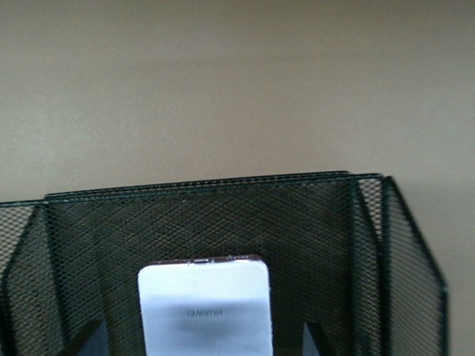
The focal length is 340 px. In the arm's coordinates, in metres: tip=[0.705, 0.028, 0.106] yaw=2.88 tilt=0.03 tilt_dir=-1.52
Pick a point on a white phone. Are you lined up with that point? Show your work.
White phone: pixel (205, 307)
Where the gripper would land: (210, 311)
Gap right in the image: about -0.003 m
Gap up in the image: about 0.002 m
Image right, in the arm's axes = (cos(yaw), sin(yaw)) = (cos(2.88), sin(2.88)) = (-0.966, 0.259)
Image up, in the arm's axes = (-sin(yaw), cos(yaw)) = (-0.259, -0.966)
Move = gap right * image right + gap up * image up = -0.003 * (-0.966, 0.259) + 0.002 * (-0.259, -0.966) = (0.002, -0.003) m
New position = tip + move = (0.705, 0.028) + (0.002, -0.003) = (0.707, 0.025) m
Length of the move = sqrt(0.002^2 + (-0.003)^2) = 0.004 m
Lined up (within 0.02 m)? 0.004 < 0.02, so yes
